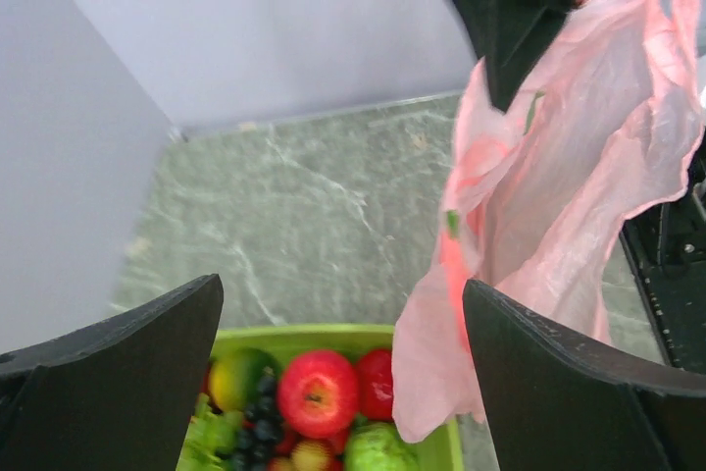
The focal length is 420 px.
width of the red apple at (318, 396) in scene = 7.3 cm
